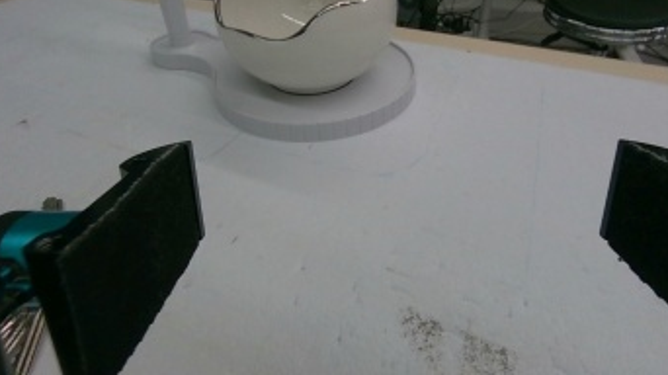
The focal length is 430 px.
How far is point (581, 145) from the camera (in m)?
0.295
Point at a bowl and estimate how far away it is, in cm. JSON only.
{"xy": [305, 2], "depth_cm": 36.4}
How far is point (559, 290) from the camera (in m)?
0.204
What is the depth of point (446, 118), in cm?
32.3
